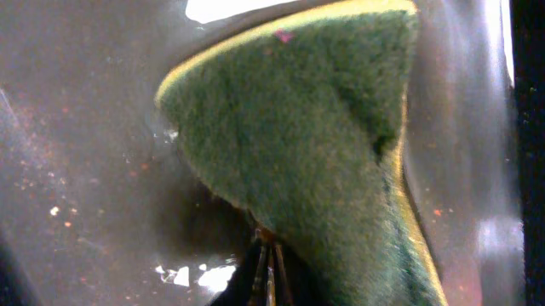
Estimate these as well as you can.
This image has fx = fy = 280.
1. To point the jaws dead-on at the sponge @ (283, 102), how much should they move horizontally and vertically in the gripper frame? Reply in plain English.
The alignment correction needed for the sponge @ (283, 102) in the gripper frame is 0.4 centimeters right and 4.9 centimeters up.
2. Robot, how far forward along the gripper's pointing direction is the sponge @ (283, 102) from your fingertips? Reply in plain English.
The forward distance from the fingertips along the approach axis to the sponge @ (283, 102) is 1.3 centimeters.
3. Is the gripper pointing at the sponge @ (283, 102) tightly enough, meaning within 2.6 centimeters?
No.
